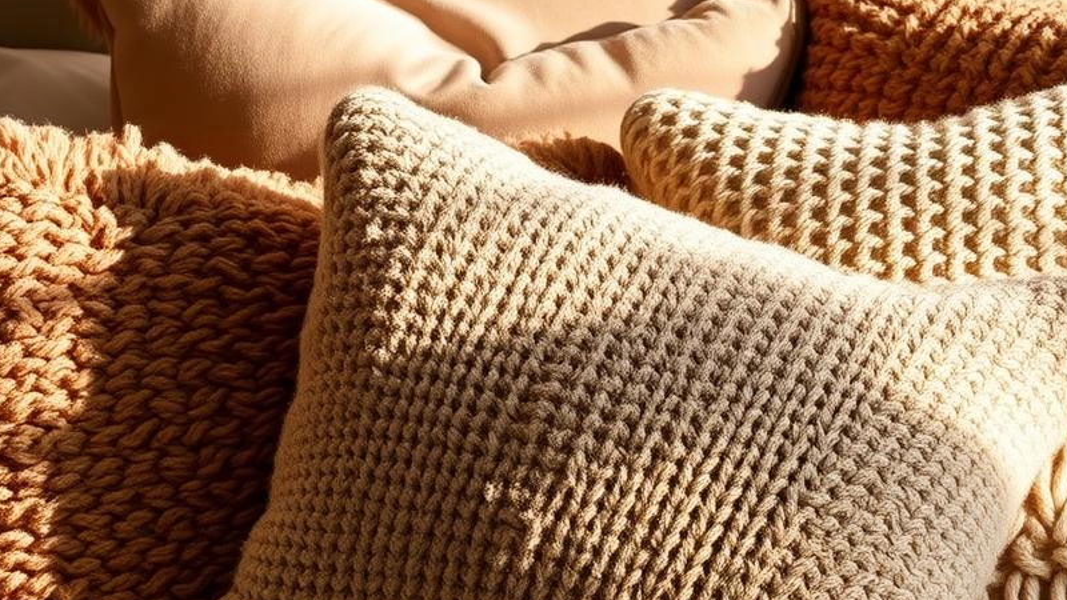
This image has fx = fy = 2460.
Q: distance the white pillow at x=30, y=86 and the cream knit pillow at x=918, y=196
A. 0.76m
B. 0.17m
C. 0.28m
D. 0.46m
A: A
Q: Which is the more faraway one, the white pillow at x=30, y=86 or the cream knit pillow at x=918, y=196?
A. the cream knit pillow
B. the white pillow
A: B
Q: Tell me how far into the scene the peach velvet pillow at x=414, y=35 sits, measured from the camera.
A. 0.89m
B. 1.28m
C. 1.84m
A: C
